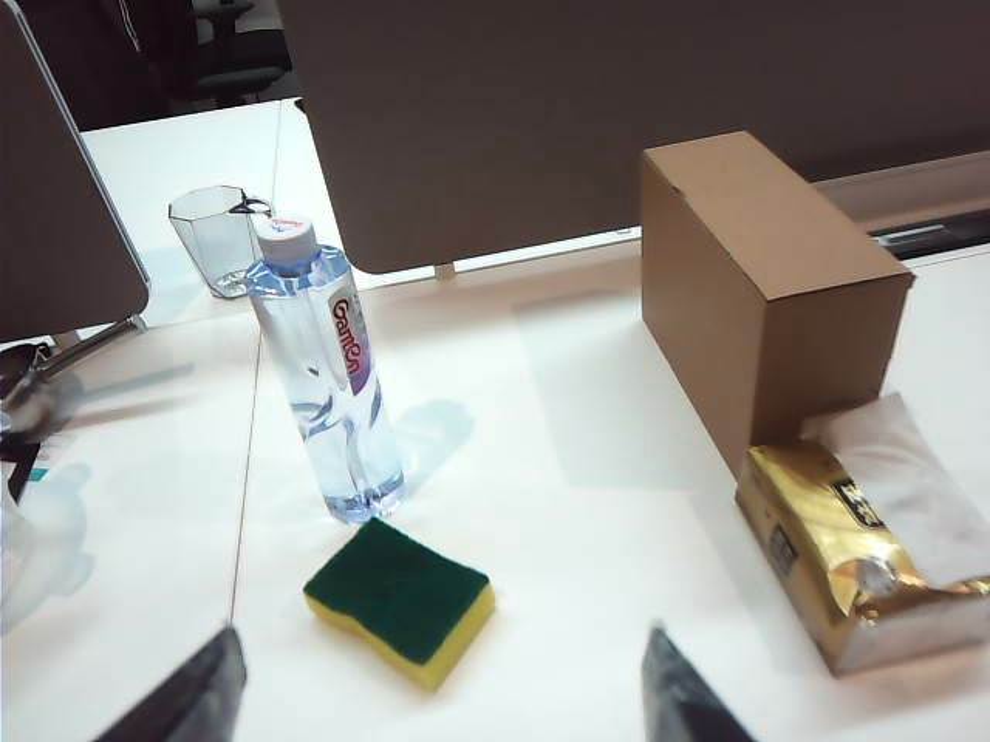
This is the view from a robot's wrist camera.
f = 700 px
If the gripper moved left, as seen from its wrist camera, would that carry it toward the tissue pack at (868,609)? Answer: No
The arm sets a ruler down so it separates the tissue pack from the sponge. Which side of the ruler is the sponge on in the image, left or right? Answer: Left
